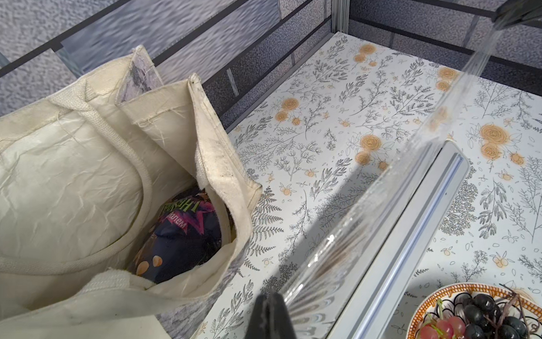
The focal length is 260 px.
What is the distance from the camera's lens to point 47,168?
0.30m

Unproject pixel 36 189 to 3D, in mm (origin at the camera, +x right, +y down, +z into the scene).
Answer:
(-268, 21, 292)

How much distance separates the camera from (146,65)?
0.922 ft

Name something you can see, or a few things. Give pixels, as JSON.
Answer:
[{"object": "plastic wrap", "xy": [368, 219]}]

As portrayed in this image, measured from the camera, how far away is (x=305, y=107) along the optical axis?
605mm

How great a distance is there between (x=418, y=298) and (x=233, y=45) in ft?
1.74

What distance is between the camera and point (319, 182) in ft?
1.63

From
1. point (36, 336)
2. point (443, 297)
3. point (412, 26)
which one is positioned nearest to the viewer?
point (36, 336)

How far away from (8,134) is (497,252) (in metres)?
0.63

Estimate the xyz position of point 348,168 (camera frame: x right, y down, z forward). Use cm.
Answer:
(14.9, -0.3, 50.3)

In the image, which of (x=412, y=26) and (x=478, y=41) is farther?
(x=412, y=26)

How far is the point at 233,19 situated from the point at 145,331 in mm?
506

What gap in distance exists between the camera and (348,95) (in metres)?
0.60

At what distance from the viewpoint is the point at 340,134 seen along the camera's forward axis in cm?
54.9

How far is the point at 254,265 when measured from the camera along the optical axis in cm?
43.4

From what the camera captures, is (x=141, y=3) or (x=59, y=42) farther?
(x=141, y=3)

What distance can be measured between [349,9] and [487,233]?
2.081ft

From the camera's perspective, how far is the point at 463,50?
618mm
